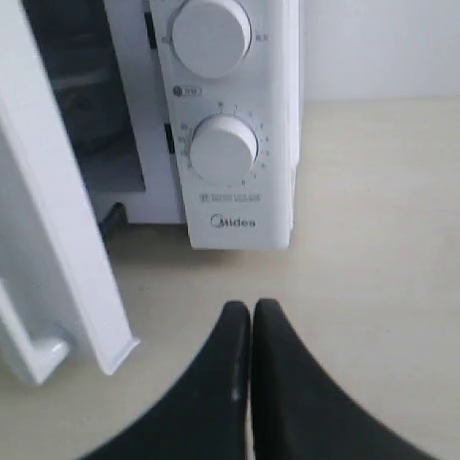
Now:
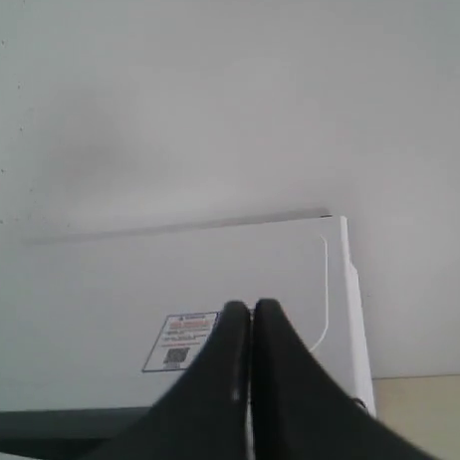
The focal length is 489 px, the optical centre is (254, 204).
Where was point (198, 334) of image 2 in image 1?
out of view
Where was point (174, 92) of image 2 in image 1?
out of view
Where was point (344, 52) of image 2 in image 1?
out of view
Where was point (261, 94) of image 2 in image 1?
out of view
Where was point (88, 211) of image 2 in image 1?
out of view
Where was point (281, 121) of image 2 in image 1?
out of view
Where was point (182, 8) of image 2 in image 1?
out of view
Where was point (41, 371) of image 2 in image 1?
out of view
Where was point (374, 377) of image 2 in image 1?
[303, 104]
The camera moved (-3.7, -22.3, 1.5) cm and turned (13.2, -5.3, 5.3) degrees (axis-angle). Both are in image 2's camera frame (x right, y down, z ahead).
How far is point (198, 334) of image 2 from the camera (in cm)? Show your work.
Match in image 1: out of view, so can't triangulate
Depth by eye ≈ 38.6 cm
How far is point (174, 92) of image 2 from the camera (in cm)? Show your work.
Match in image 1: out of view, so can't triangulate
Depth by eye ≈ 52.6 cm
